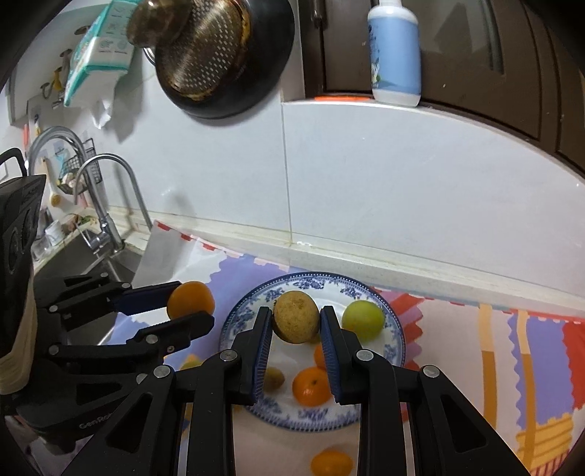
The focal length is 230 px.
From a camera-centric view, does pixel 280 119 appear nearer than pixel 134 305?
No

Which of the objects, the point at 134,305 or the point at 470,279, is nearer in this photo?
the point at 134,305

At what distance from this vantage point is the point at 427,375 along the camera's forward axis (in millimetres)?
61

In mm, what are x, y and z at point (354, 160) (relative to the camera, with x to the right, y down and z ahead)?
(67, -105, 237)

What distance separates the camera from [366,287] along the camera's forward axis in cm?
29.8

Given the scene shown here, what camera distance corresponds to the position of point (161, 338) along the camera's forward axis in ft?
0.335

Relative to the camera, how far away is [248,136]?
26.6 cm

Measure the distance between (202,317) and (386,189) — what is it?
0.229 metres

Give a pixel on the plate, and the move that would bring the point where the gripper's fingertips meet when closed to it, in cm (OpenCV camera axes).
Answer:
(256, 297), offset (-5.4, 2.5, 16.9)

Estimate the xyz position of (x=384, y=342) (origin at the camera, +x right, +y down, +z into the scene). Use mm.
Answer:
(103, 106, 233)

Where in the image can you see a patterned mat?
[512, 348]

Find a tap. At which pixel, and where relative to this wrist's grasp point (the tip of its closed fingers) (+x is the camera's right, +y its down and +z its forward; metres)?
(106, 220), offset (-0.486, -0.117, 0.293)

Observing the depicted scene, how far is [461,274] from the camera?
0.252 m

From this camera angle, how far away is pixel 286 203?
30.8 cm

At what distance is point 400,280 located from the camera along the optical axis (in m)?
0.288

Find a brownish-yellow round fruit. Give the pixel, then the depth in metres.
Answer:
(296, 317), 0.107 metres

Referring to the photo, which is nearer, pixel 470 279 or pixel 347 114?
pixel 347 114

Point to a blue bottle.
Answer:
[395,51]

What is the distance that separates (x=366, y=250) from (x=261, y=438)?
264 mm

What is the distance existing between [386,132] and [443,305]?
9.43 inches

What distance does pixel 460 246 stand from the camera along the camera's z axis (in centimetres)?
23.7

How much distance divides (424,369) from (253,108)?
11.83 inches
